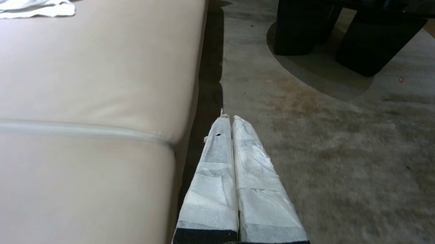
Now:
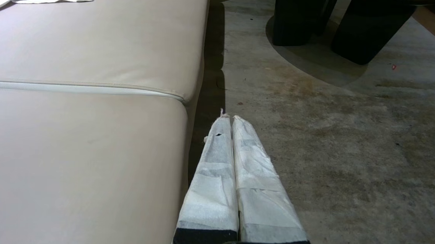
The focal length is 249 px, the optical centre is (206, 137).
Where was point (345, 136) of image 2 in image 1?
[351, 159]
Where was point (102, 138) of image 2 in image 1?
[66, 205]
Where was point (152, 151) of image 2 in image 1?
[128, 225]
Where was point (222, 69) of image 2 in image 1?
[220, 81]
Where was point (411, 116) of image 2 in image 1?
[422, 135]
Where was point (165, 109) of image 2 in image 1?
[149, 159]
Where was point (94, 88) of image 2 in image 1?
[65, 131]
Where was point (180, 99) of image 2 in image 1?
[167, 141]
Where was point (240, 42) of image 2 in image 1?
[239, 51]
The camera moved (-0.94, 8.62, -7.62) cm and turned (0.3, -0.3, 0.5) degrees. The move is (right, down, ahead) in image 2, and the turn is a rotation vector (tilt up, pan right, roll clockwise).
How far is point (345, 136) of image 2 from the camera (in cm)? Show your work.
Same point in image 1: (351, 159)
Lens distortion: small
With the camera's turn undone = (351, 159) rotated by (-0.3, 0.3, -0.5) degrees = (353, 159)
Parallax in y = 159 - 136 = 23 px
Pixels from centre = 159 - 137 = 22 px
Depth = (focal length · move down - pixels from centre · move ahead) / parallax = (249 · 8.62 - 22 · (-7.62)) / 23 = (2146.38 - (-167.64)) / 23 = 2314.02 / 23 = 100.6 cm
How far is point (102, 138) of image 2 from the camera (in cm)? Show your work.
Same point in image 1: (66, 205)
Lens distortion: small
With the camera's turn undone = (66, 205) rotated by (-0.3, 0.3, -0.5) degrees = (68, 207)
Parallax in y = 207 - 138 = 69 px
Pixels from centre = 207 - 137 = 70 px
Depth = (focal length · move down - pixels from centre · move ahead) / parallax = (249 · 8.62 - 70 · (-7.62)) / 69 = (2146.38 - (-533.4)) / 69 = 2679.78 / 69 = 38.8 cm
